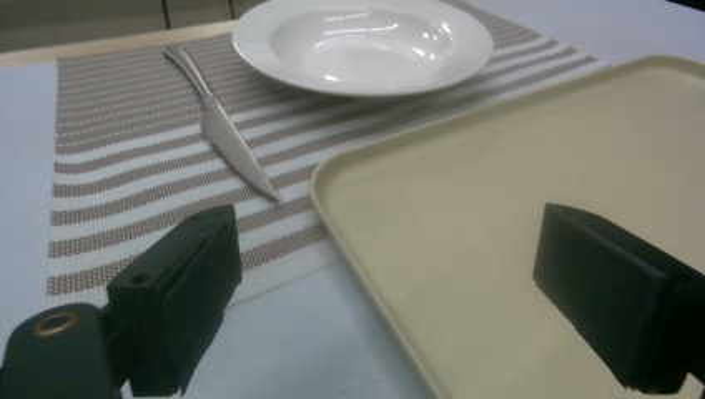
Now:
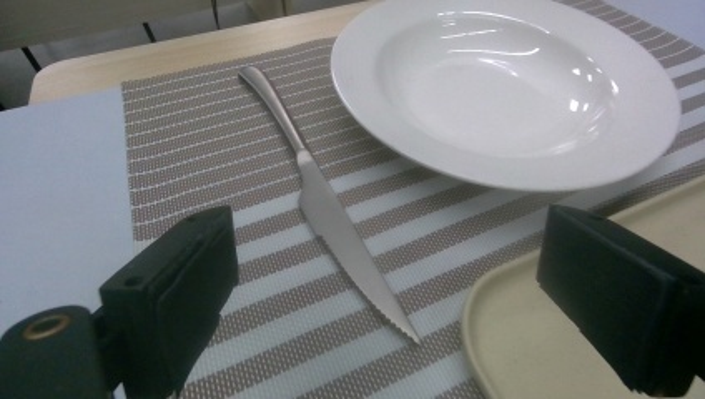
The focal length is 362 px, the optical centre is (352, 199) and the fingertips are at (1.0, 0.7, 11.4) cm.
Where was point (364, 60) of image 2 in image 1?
[263, 32]
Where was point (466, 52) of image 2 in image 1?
[345, 32]
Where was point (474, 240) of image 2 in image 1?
[340, 145]
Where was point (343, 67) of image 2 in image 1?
[243, 37]
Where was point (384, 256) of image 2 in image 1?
[265, 157]
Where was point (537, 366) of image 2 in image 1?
[372, 212]
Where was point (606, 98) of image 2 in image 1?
[445, 48]
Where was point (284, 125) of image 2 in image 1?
[197, 81]
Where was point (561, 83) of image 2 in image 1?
[414, 45]
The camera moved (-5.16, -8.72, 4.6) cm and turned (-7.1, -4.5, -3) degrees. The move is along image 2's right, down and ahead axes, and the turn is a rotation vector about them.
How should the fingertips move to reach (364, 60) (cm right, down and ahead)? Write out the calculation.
Match in image 1: (263, 32)
Lens distortion: small
Without the rotation = (263, 32) rotated by (7.1, 4.5, 3) degrees = (298, -27)
Disparity in y = -27 - 60 = -87 px
Pixels from centre = -27 - 199 = -226 px
Depth = (focal length * move down - pixels from centre * move ahead) / disparity = (362 * (-8.72) - (-226) * 4.6) / (-87) = (-3156.64 - (-1039.6)) / (-87) = -2117.04 / (-87) = 24.3 cm
Right of the camera = (x - centre x) * depth / focal length = (364 - 352) * 24.3 / 362 = 0.8 cm
Down from the camera = (y - centre y) * depth / focal length = (60 - 199) * 24.3 / 362 = -9.3 cm
Offset = (right, down, depth) - fingertips = (0.8, -9.3, 24.3) - (1.0, 0.7, 11.4) = (-0.2, -10.0, 12.9) cm
Between the fingers? no
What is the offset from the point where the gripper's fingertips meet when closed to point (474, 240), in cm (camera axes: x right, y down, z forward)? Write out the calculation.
Match in image 1: (340, 145)
Lens distortion: small
Without the rotation = (340, 145) rotated by (7.1, 4.5, 3) degrees = (373, 98)
Disparity in y = 98 - 240 = -142 px
Pixels from centre = 98 - 199 = -101 px
Depth = (focal length * move down - pixels from centre * move ahead) / disparity = (362 * (-8.72) - (-101) * 4.6) / (-142) = (-3156.64 - (-464.6)) / (-142) = -2692.04 / (-142) = 19.0 cm
Right of the camera = (x - centre x) * depth / focal length = (474 - 352) * 19.0 / 362 = 6.4 cm
Down from the camera = (y - centre y) * depth / focal length = (240 - 199) * 19.0 / 362 = 2.2 cm
Offset = (right, down, depth) - fingertips = (6.4, 2.2, 19.0) - (1.0, 0.7, 11.4) = (5.4, 1.5, 7.6) cm
Between the fingers? no
